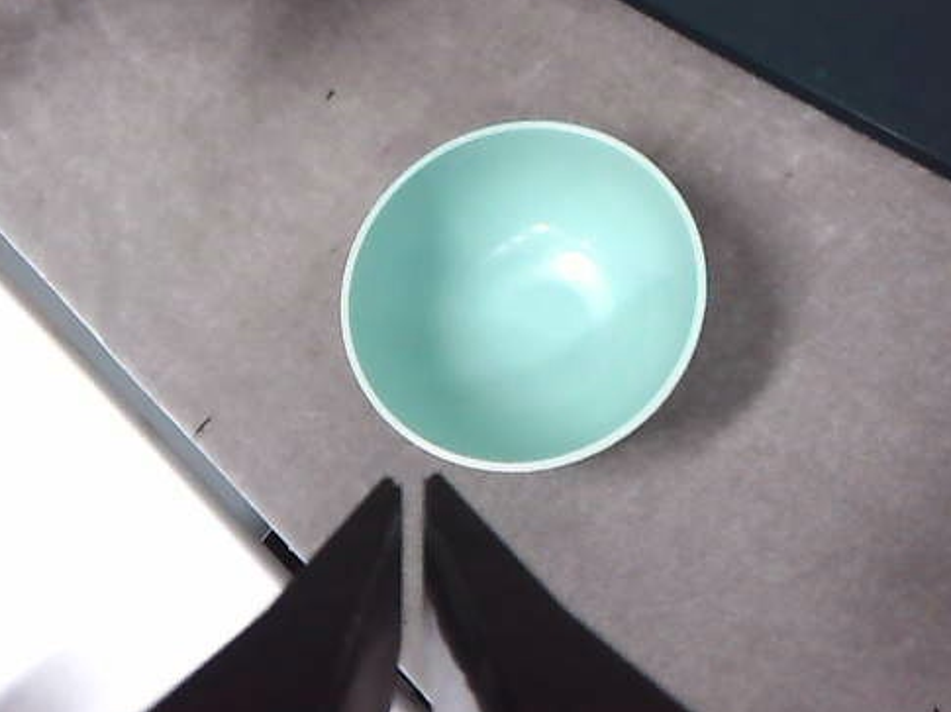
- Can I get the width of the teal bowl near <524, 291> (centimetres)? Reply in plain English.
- The width across the teal bowl near <524, 291> works out to 12.7 cm.
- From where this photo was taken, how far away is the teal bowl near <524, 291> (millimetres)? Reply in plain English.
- The distance from the camera to the teal bowl near <524, 291> is 347 mm.
